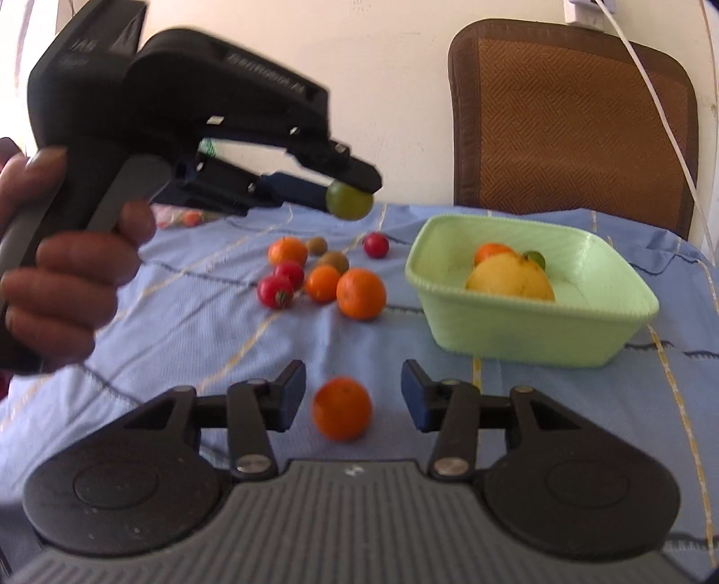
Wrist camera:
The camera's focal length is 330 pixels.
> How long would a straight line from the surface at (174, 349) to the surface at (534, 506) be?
24.8 cm
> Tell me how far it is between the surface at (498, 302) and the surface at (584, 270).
17.0 cm
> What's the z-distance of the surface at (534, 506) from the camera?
4.1 cm
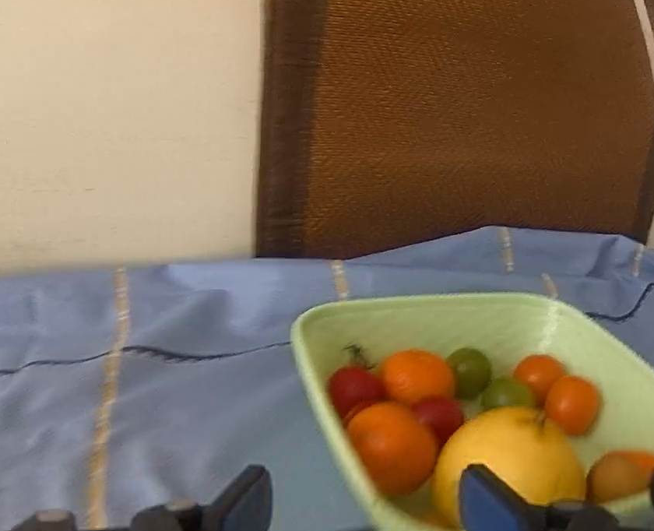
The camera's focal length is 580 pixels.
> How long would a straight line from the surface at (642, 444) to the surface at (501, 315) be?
11.6 cm
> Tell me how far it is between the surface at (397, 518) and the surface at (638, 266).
42.3 cm
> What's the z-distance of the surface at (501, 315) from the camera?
33.6 cm
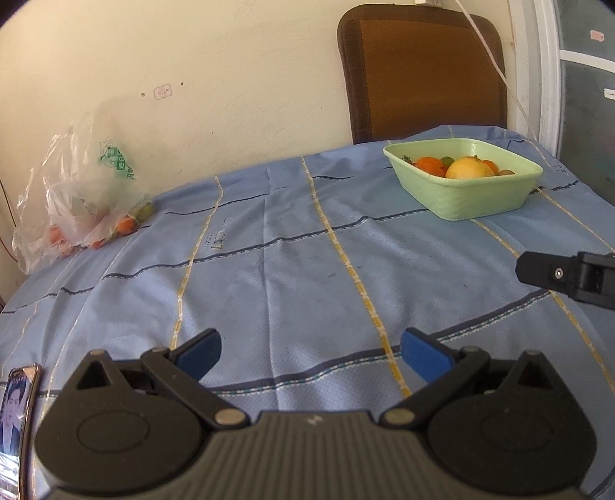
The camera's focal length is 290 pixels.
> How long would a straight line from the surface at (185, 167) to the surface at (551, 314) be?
57.9 cm
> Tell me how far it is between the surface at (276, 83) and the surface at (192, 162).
21.2 cm
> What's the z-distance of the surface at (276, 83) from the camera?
42.2 cm
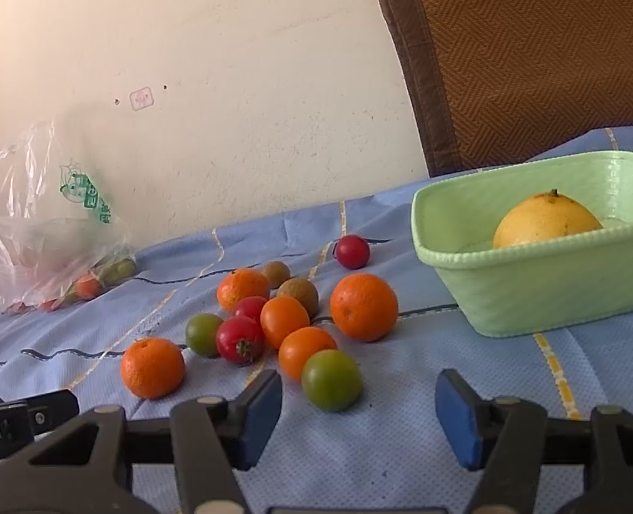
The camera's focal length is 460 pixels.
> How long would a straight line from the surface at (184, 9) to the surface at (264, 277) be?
36.1 cm
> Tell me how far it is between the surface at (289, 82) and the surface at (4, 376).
42.2 cm
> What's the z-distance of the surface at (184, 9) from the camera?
48.6 cm
